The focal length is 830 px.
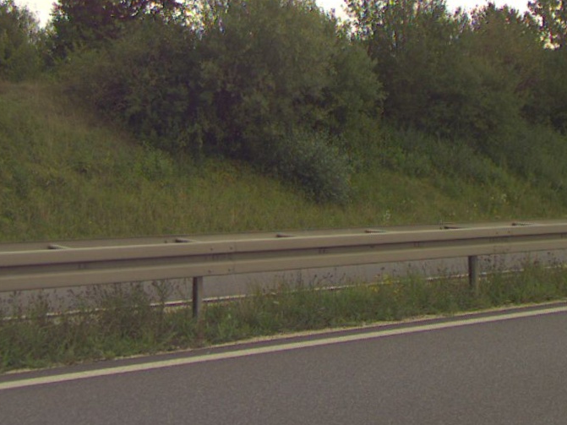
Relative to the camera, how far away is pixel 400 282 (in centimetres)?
942

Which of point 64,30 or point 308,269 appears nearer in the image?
point 308,269

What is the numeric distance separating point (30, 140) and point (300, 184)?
886 centimetres

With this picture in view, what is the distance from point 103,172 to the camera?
23638 millimetres

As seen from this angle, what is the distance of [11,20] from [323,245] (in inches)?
1128

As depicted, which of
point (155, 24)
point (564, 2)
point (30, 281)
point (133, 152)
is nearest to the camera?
point (30, 281)

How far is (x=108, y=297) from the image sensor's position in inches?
295

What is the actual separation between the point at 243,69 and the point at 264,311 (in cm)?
2065

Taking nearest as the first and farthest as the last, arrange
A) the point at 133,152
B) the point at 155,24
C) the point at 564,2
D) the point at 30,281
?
the point at 30,281 < the point at 133,152 < the point at 155,24 < the point at 564,2

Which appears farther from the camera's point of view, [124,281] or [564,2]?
[564,2]

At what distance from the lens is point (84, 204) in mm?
21747

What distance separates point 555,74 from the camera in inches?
1724

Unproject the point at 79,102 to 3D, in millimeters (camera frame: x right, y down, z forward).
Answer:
(-6829, -3507, 27023)

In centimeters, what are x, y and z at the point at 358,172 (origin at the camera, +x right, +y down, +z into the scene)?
(250, -136, 3017)

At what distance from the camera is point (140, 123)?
87.5 feet

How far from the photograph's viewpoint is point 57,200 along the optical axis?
2127 cm

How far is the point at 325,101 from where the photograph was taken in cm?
2874

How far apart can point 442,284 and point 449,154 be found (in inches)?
960

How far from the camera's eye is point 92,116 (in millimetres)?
26652

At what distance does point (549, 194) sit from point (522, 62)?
30.7 feet

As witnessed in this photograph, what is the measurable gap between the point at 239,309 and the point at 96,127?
62.7 feet

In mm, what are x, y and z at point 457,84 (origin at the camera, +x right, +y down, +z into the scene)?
(6717, -4915, 34735)

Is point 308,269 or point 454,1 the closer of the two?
point 308,269
